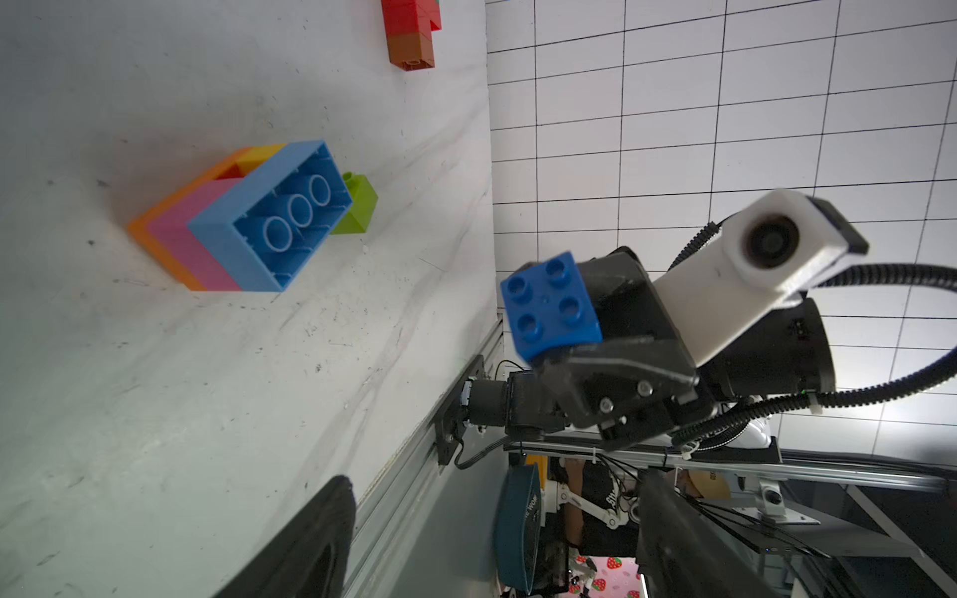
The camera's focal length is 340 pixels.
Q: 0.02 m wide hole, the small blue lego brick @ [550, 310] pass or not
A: No
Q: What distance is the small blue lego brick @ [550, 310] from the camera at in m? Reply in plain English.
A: 0.129 m.
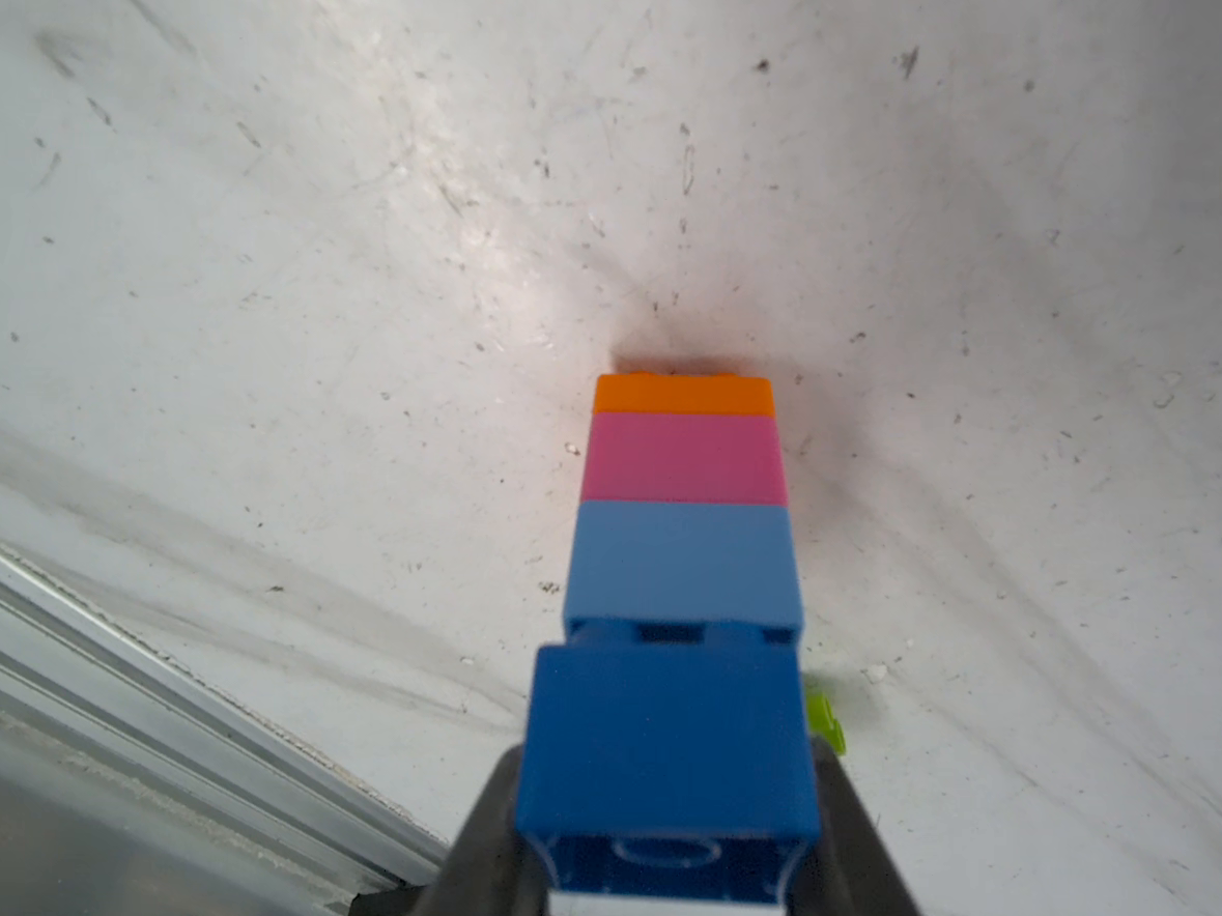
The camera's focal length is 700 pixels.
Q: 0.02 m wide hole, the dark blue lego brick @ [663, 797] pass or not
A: No
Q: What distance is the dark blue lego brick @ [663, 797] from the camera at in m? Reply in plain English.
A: 0.071 m.
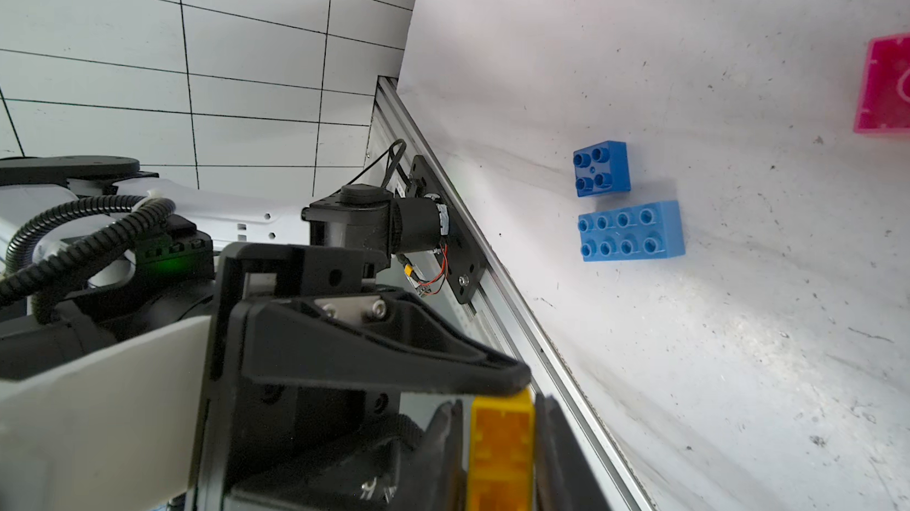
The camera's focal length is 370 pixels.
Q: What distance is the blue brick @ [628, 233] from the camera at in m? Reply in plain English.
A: 0.231 m.
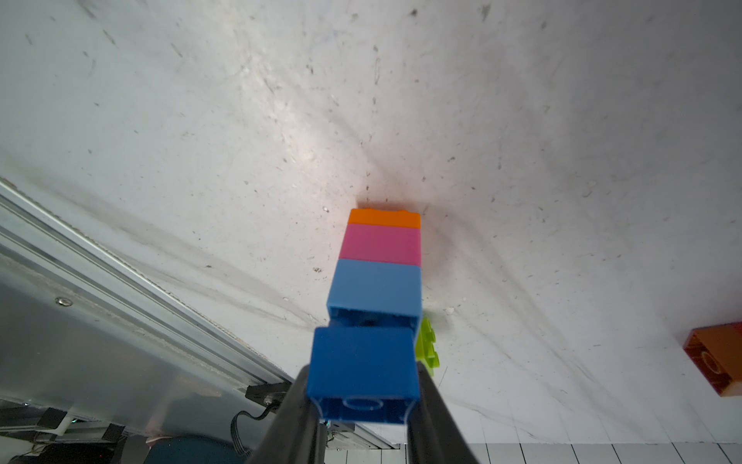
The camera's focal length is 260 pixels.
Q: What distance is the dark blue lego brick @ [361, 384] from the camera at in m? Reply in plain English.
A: 0.072 m.
